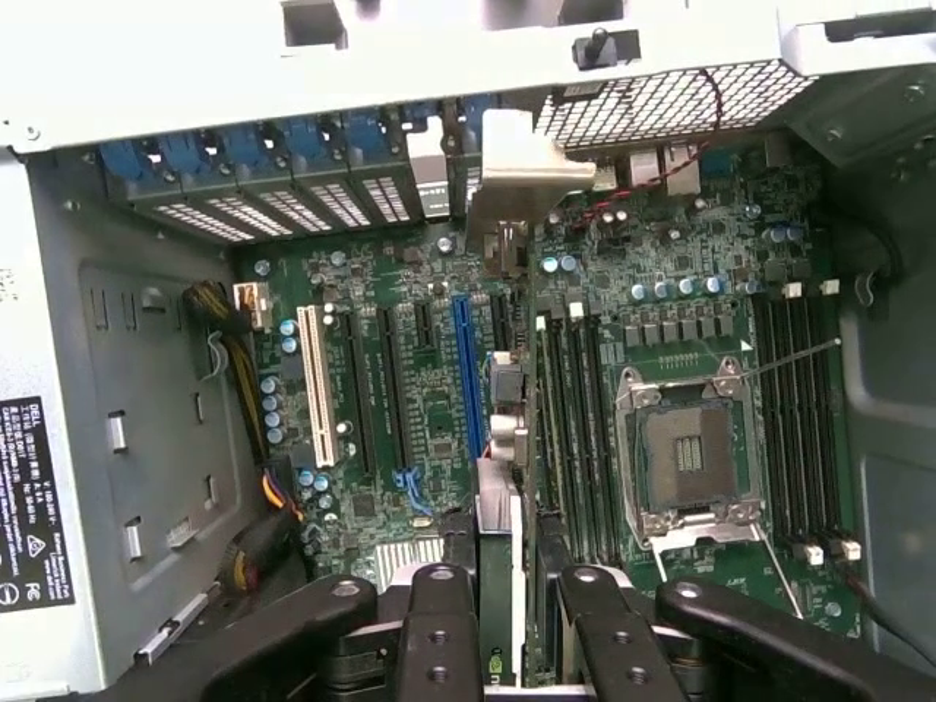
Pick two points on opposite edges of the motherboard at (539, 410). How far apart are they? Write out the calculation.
Real span ≈ 31.9 cm
Edge pixels: (268, 429), (841, 389)
Span in pixels = sqrt((841 - 268)^2 + (429 - 389)^2) = 574 px
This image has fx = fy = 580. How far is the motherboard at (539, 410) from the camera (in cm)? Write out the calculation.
Depth = focal length * real span / span in pixels = 580 * 31.9 / 574 = 32.2 cm
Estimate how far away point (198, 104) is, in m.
0.16
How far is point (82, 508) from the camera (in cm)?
17.6
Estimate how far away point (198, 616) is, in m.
0.23
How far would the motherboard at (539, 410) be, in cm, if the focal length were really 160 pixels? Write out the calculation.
Depth = focal length * real span / span in pixels = 160 * 31.9 / 574 = 8.9 cm
